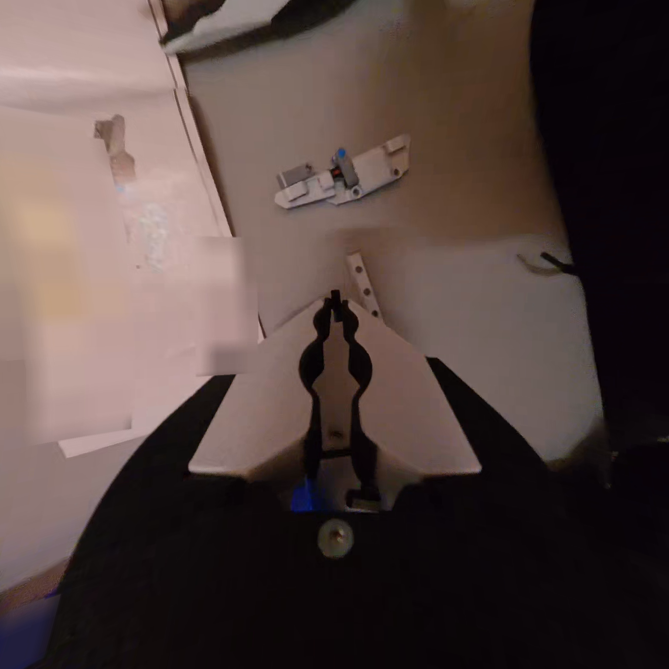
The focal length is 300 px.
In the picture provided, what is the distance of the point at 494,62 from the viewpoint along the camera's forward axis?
0.22m

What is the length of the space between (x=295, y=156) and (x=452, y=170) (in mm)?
115

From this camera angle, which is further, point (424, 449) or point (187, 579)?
point (424, 449)

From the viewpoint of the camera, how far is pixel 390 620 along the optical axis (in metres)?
0.04

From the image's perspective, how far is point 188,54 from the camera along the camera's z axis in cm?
18.2

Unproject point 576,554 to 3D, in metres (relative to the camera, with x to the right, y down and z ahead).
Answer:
(0.042, 0.038, 0.051)

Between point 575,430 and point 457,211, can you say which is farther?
point 575,430

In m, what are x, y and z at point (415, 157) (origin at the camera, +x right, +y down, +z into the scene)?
(0.058, -0.127, 0.213)

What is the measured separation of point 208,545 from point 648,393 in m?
0.30

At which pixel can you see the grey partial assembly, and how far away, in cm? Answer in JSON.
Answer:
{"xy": [344, 175], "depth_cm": 18.9}

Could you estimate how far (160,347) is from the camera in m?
0.19

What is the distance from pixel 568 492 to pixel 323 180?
305 millimetres

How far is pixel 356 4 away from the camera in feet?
0.65

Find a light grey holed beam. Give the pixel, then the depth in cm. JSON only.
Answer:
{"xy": [362, 286], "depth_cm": 20.5}

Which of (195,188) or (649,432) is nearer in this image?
(195,188)

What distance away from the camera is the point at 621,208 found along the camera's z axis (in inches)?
7.59

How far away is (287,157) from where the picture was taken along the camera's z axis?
0.20 metres

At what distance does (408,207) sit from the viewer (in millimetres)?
214

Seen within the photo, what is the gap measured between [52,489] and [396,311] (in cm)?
24.4
